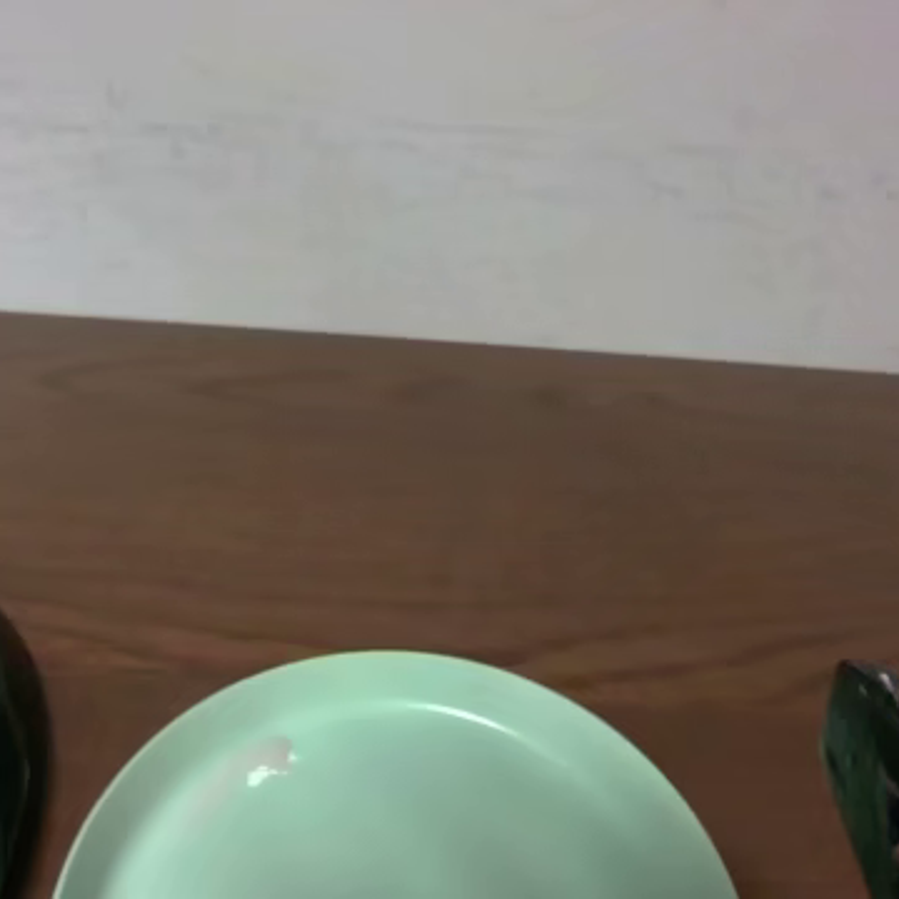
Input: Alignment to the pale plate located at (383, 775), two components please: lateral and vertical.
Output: 7 millimeters to the left, then 149 millimeters down
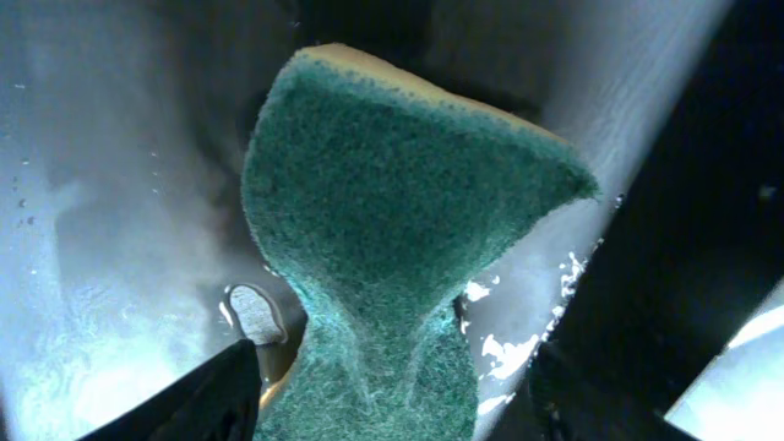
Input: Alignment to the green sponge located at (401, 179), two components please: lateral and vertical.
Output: 2 millimeters to the right, then 49 millimeters up
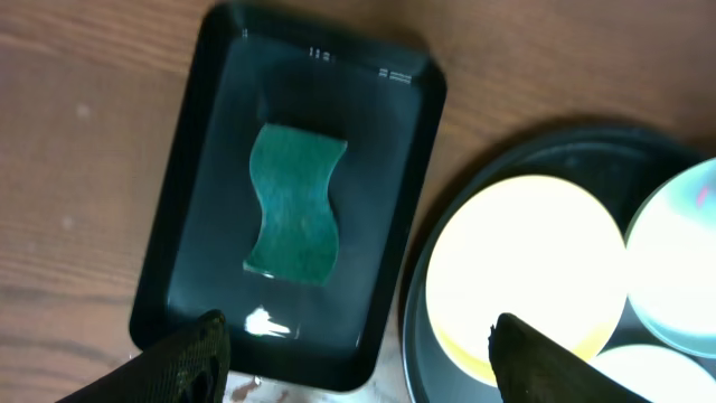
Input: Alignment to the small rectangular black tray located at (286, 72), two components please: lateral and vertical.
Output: 61 millimeters to the left, then 36 millimeters up
